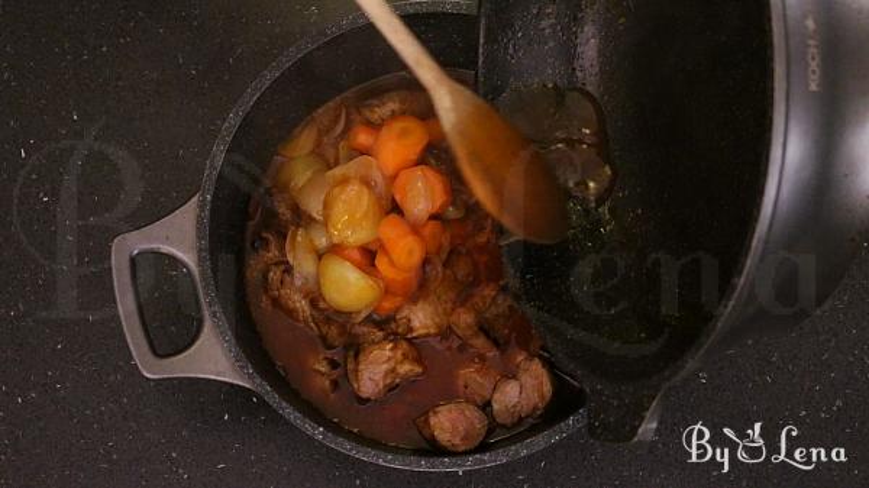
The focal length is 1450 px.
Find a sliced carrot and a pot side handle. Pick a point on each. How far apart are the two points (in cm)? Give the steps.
Sliced carrot: pixel (400, 144), depth ~ 85.4 cm
Pot side handle: pixel (129, 310), depth ~ 83.2 cm
Difference in the image plane ~ 18.2 cm
Depth difference = 85.4 - 83.2 = 2.2 cm
Distance = sqrt(difference in the image plane**2 + depth difference**2) = sqrt(18.2**2 + 2.2**2) = 18.3 cm
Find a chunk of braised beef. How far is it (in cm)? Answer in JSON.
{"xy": [383, 367], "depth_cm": 85.9}
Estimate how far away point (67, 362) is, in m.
0.92
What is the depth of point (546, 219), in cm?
80.8
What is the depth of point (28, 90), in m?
0.94
